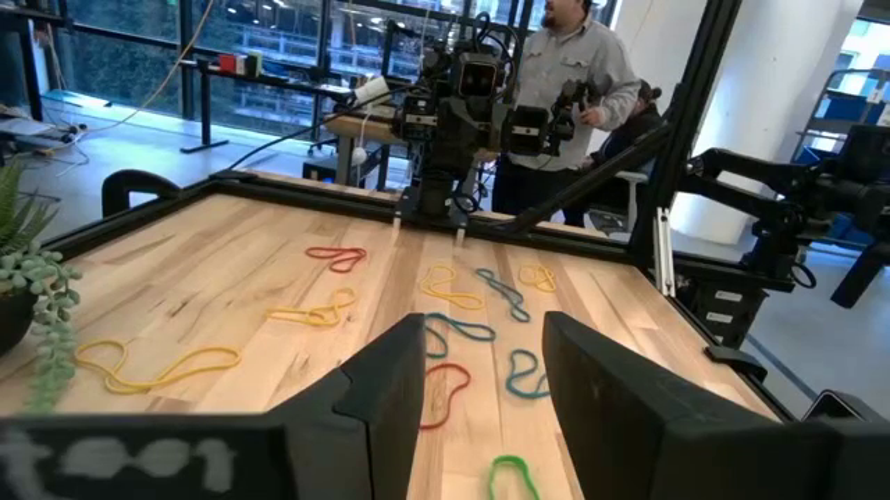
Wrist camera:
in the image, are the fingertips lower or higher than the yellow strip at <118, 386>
Higher.
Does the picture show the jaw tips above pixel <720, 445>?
Yes.
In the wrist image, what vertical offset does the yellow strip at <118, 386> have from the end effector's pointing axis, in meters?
0.142m down.
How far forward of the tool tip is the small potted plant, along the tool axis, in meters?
Approximately 0.194m.
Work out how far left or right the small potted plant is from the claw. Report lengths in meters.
0.307m to the left.
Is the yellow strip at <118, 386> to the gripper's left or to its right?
Left.
